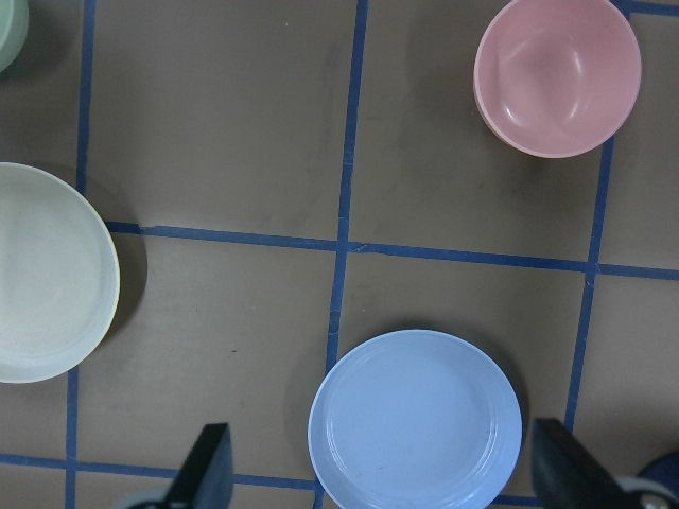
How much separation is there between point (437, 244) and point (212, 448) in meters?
0.366

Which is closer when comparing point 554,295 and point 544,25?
point 544,25

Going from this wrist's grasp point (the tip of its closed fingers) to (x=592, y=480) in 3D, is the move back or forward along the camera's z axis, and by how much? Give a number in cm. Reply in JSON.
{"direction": "back", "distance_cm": 4.8}

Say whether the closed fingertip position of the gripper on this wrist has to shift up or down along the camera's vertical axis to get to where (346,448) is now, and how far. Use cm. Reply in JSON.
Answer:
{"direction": "down", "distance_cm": 13.1}

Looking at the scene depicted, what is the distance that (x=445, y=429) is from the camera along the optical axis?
1.581 ft

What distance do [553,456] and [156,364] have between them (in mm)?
423

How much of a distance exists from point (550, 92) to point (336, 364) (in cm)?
31.3

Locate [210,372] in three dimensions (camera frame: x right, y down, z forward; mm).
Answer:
(-127, 115, 479)

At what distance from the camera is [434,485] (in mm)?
487

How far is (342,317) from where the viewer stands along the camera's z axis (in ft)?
1.557

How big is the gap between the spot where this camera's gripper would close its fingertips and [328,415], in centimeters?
33.0

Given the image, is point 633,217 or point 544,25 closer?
point 544,25

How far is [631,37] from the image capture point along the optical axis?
0.399m

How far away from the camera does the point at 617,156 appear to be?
45.9 cm

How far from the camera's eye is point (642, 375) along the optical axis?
0.480 m

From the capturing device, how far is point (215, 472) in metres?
0.129

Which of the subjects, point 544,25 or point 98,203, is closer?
point 544,25

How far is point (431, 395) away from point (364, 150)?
0.798ft

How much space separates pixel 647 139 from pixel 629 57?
8.9 cm

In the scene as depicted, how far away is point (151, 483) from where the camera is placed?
0.491m

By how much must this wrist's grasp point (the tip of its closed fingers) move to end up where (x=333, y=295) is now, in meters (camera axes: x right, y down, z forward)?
(-0.019, -0.019, 0.312)

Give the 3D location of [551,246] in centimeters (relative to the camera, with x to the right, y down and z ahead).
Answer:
(19.8, -0.8, 46.7)

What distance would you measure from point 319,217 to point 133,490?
331 mm

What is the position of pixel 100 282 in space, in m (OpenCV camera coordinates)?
(-0.226, 0.026, 0.461)

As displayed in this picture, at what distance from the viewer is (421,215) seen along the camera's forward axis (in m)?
0.464
